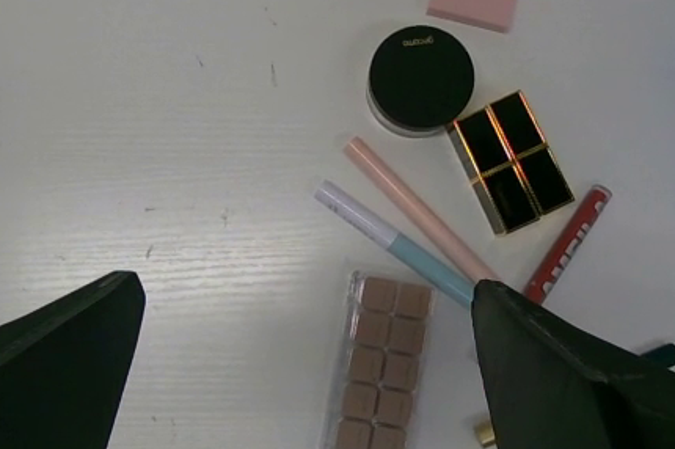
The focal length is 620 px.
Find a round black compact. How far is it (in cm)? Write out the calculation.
Location: (421, 79)
Opposite edges: (420, 25), (420, 137)
Apparent span = 137 - 25 = 112 px
Actual span ≈ 6.5 cm
Depth = focal length * actual span / apparent span = 620 * 6.5 / 112 = 36.0 cm
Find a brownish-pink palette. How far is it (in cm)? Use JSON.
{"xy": [375, 383], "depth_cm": 35.8}
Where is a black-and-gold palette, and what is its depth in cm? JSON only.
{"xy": [514, 159], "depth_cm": 36.3}
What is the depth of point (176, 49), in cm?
38.5
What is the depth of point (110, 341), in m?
0.131
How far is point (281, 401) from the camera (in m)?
0.366
